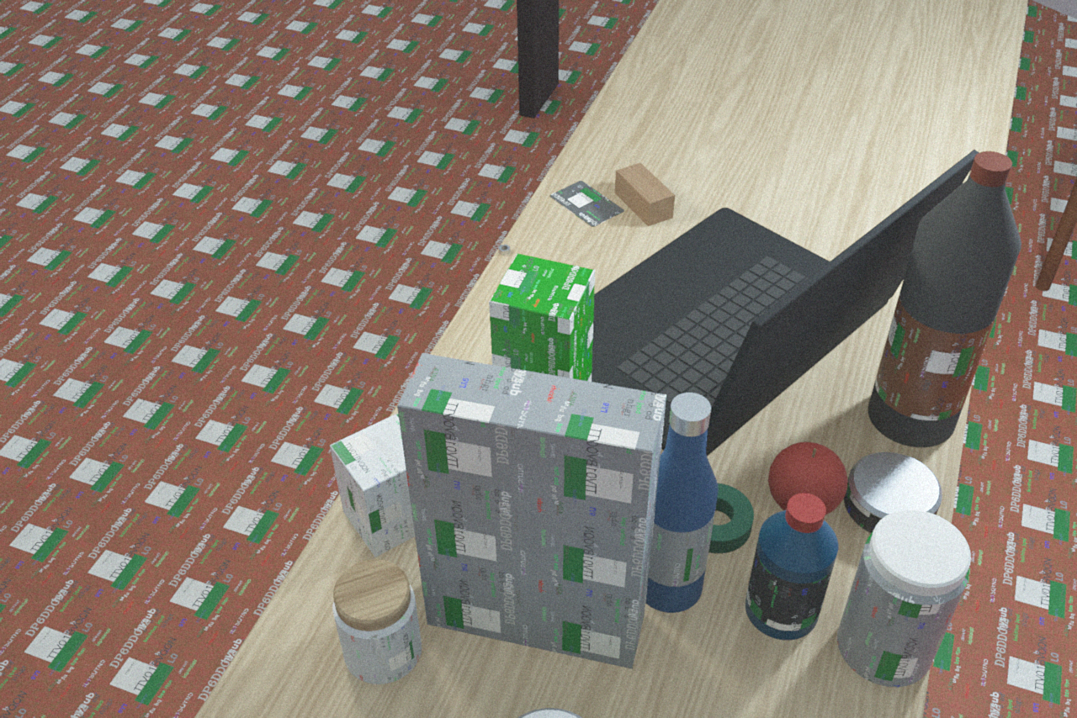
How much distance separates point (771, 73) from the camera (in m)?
1.659

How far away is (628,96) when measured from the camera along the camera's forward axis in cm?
161.6

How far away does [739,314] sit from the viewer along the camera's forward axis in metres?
1.257

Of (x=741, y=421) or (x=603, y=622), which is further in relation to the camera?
(x=741, y=421)

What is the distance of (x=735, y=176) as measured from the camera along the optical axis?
1.471 meters

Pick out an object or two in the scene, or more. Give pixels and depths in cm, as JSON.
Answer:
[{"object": "laptop", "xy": [727, 286], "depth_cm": 129.3}, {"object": "jar", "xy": [377, 621], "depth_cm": 88.2}]

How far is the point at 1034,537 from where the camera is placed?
1821 mm

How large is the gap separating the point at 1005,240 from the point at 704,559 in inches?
14.79

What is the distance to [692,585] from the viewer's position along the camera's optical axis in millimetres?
973

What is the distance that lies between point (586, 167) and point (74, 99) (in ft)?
6.046

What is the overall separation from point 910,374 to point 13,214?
2.075m

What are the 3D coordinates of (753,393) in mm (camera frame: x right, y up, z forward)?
(206, -33, 1086)

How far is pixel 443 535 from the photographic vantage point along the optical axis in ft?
2.918

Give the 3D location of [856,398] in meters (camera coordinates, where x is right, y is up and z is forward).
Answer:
(0.333, -0.041, 1.181)

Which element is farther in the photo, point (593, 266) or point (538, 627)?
point (593, 266)

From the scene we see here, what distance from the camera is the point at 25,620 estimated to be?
67.87 inches

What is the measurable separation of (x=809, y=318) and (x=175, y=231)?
173.4cm

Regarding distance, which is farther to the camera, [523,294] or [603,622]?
[523,294]
